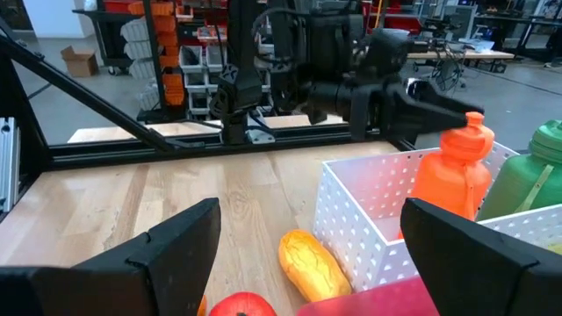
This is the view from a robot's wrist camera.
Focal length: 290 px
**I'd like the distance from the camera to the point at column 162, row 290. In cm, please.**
6.5 cm from the camera.

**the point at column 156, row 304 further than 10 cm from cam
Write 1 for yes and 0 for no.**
0

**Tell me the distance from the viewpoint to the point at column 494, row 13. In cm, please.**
It's 440.0 cm away.

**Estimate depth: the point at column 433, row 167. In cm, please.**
Somewhere near 31.9 cm.

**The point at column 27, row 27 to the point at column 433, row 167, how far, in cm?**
Looks like 565.6 cm.

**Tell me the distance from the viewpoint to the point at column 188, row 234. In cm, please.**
Roughly 7.7 cm.

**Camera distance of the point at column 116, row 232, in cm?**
40.4 cm, roughly.

